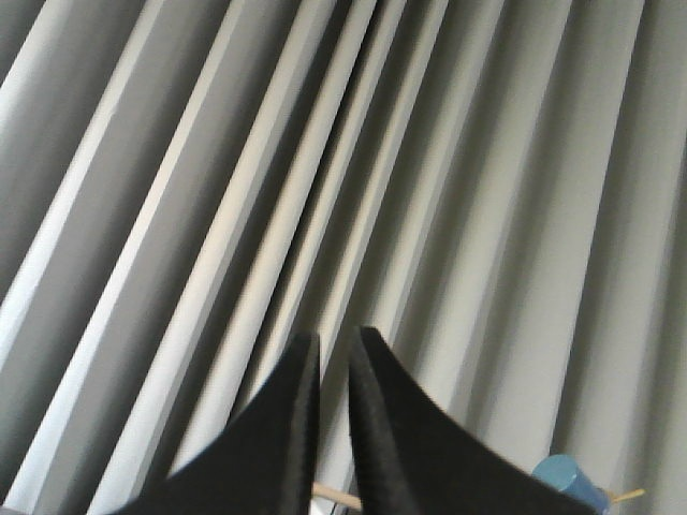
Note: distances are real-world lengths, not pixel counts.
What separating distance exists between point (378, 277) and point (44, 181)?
21.37 inches

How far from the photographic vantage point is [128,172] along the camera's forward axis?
0.824m

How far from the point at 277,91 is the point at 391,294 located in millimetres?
372

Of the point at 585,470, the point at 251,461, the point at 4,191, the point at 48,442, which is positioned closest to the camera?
the point at 251,461

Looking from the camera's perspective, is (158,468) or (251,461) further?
(158,468)

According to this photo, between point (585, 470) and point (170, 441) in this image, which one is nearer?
point (170, 441)

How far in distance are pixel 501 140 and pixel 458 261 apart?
0.739 ft

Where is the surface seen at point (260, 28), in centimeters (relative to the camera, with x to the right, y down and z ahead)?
(-14.1, -34.6, 89.2)

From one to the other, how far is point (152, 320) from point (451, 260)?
0.487 meters

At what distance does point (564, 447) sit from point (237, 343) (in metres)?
0.562

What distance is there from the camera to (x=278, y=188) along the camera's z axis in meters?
0.862

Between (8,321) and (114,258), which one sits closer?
(8,321)

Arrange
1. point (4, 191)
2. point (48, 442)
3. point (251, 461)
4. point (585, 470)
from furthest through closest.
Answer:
point (585, 470)
point (4, 191)
point (48, 442)
point (251, 461)

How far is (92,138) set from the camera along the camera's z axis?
778 mm

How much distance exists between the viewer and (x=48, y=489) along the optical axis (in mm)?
724

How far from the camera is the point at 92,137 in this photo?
0.779 m

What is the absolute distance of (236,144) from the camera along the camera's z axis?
889mm

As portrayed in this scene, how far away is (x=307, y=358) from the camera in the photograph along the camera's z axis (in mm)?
103

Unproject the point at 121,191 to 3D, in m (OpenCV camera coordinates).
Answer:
(-0.345, -0.066, 0.822)

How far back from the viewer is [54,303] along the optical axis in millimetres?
771

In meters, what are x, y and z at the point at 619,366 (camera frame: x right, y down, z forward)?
(0.462, 0.222, 0.888)

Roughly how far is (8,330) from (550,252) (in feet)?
2.781

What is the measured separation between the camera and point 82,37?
2.711 feet
